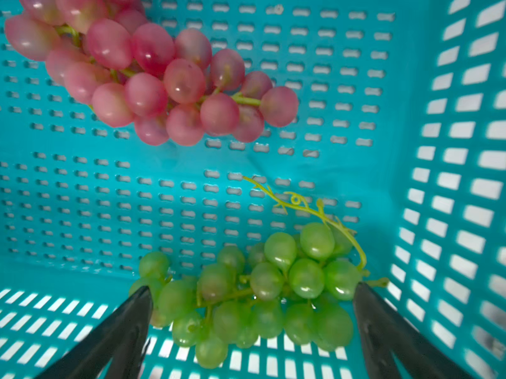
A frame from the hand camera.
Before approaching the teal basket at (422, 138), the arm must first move 3.7 inches right and 2.2 inches up.
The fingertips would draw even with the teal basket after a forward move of 2.1 inches.
